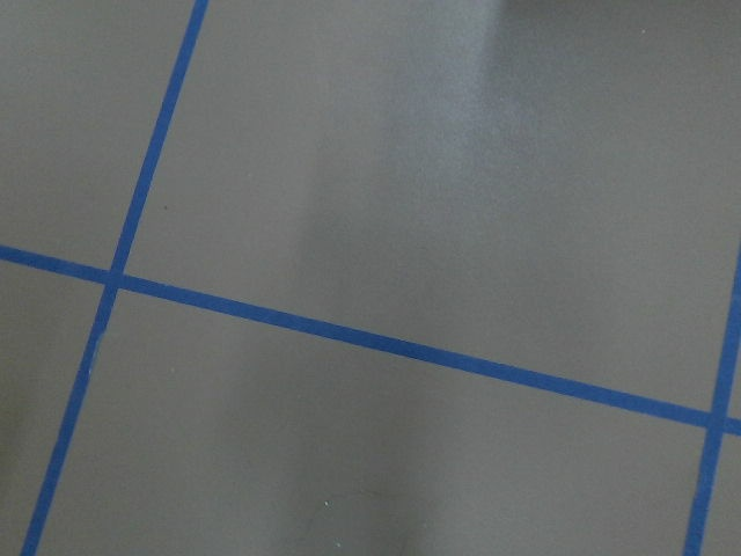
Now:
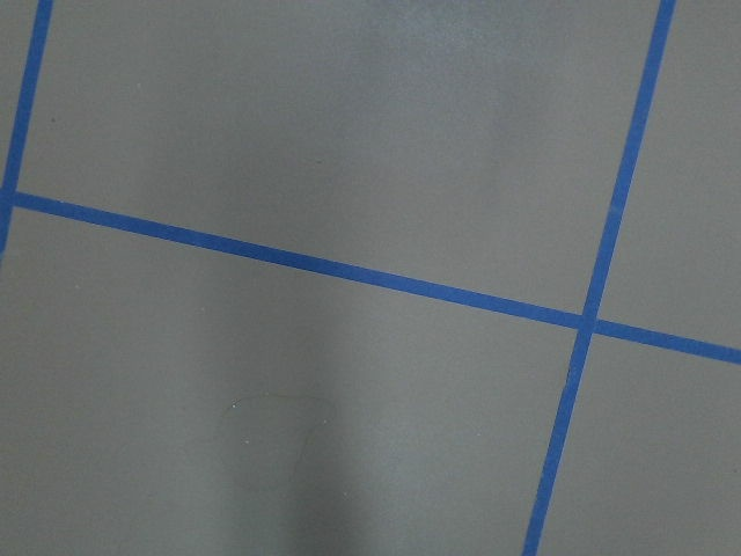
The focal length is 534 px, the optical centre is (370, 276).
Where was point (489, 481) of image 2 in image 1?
out of view
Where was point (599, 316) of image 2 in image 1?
[729, 414]
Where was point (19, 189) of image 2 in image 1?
[126, 272]
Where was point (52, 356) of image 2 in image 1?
[141, 443]
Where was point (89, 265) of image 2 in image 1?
[188, 349]
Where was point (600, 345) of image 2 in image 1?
[733, 447]
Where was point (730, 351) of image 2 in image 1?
out of view
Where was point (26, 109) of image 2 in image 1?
[141, 197]
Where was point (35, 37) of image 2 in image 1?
[156, 132]
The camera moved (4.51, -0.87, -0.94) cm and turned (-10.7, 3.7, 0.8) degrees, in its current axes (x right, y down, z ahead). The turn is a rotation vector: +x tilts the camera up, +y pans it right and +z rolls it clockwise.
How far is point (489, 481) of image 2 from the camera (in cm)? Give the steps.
Same point in image 1: out of view, so can't triangulate
Depth by eye ≈ 36.7 cm
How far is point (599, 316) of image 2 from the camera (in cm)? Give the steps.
Same point in image 1: (729, 414)
Lens distortion: small
Corrected for the turn = (729, 414) rotated by (10.7, -3.7, -0.8) degrees = (673, 304)
Disparity in x = 673 - 599 = 74 px
Pixels from centre = 673 - 370 = 303 px
Depth = (focal length * move right - pixels from centre * move ahead) / disparity = (534 * 4.51 - 303 * (-0.94)) / 74 = (2408.34 - (-284.82)) / 74 = 2693.16 / 74 = 36.4 cm
